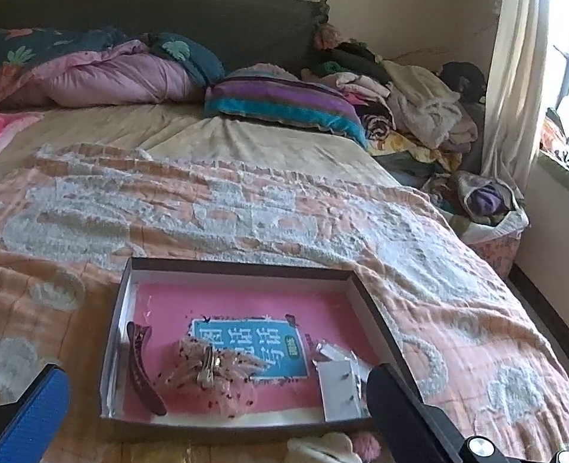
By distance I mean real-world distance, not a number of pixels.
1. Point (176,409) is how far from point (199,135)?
0.88 m or so.
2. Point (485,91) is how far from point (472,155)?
0.45 m or so.
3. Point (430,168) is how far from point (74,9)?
2.13 m or so.
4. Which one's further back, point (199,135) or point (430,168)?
Point (430,168) is further away.
